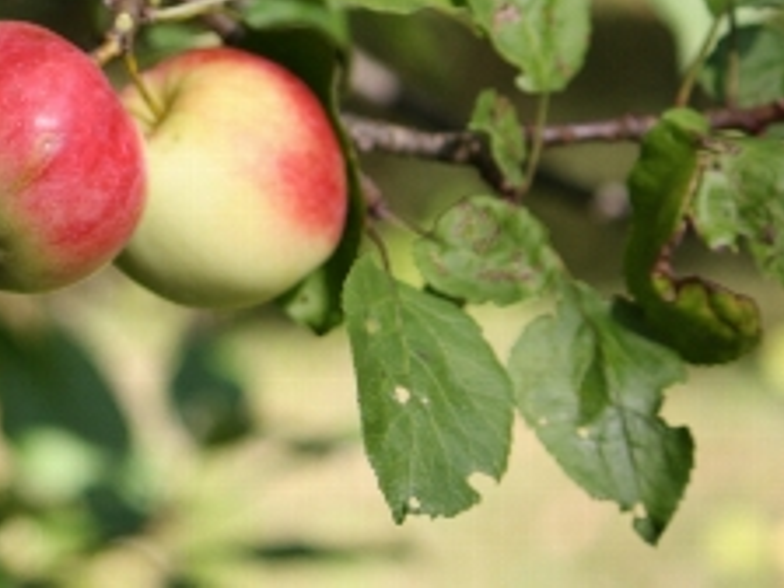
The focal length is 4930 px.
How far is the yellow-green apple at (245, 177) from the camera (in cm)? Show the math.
Edge pixels: (230, 48), (230, 309)
Actual size ≈ 5.0 cm
Apparent size = 309 − 48 = 261 px
Distance = focal length × actual size / apparent size = 4930 × 5.0 / 261 = 94.4 cm
